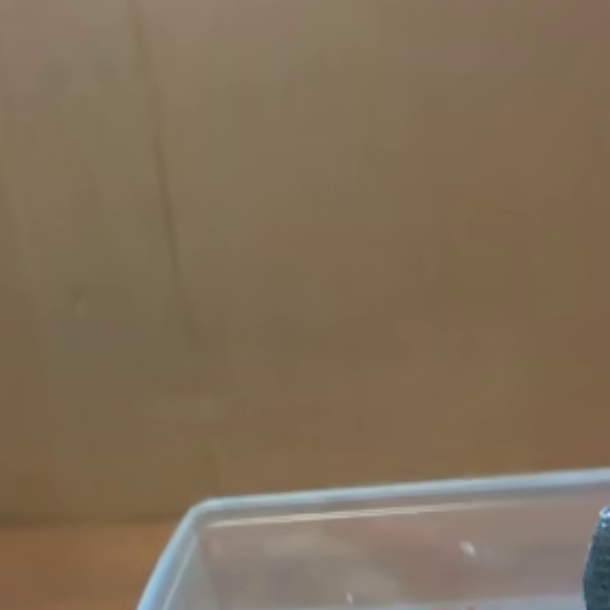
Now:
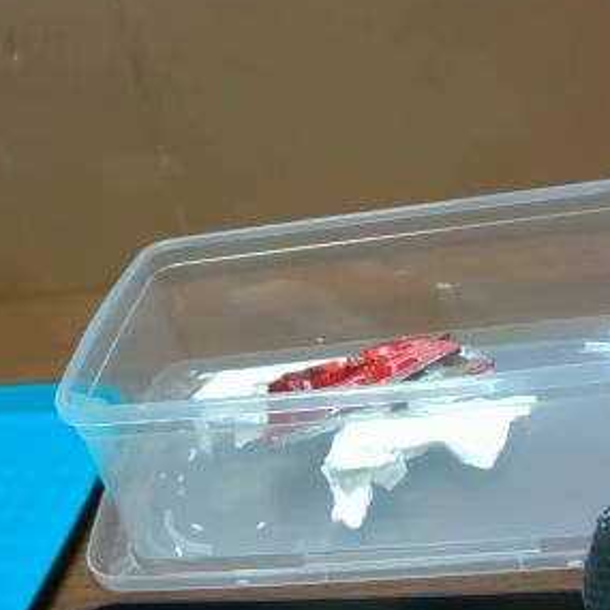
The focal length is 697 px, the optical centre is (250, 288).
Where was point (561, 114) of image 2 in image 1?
[572, 381]
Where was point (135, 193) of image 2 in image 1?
[177, 431]
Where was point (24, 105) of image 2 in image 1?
[84, 348]
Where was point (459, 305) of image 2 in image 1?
[481, 568]
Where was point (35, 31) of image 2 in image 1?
[101, 287]
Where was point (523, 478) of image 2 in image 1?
out of view
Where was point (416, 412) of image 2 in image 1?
out of view
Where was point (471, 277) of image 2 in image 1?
[495, 548]
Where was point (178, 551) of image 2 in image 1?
out of view
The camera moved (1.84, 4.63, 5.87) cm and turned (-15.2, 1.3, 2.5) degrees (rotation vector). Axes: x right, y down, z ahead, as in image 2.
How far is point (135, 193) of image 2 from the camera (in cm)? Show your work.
Match in image 1: (177, 431)
Lens distortion: small
Corrected for the turn = (177, 431) rotated by (15.2, -1.3, -2.5) degrees = (165, 248)
Shift in y = 248 - 193 = 55 px
Pixels from centre = 248 - 288 = -40 px
Depth = (focal length * move down - pixels from centre * move ahead) / shift = (697 * 4.63 - (-40) * 5.87) / 55 = (3227.11 - (-234.8)) / 55 = 3461.91 / 55 = 62.9 cm
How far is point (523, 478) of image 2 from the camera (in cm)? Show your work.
Match in image 1: out of view, so can't triangulate
Estimated depth: about 28.3 cm
